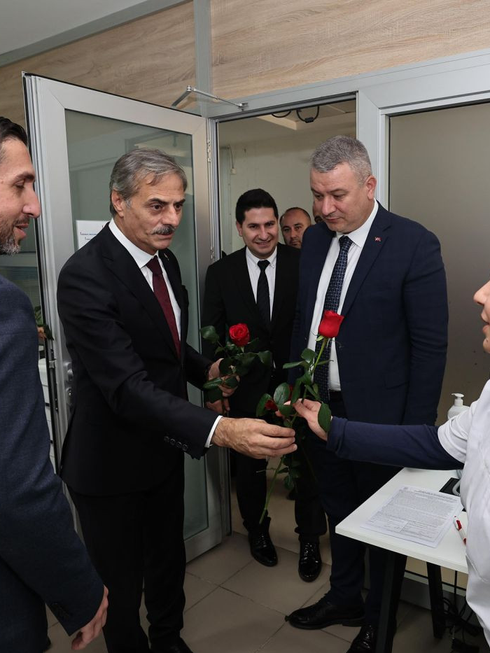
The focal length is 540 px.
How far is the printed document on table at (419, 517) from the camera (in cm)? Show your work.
Endpoints: (365, 526), (462, 505)
Physical size ≈ 26.6 cm
Size in pixels = √((462 - 365)² + (526 - 505)²) = 99 px
Distance from the camera = focal length × physical size / size in pixels = 540 × 26.6 / 99 = 145.1 cm
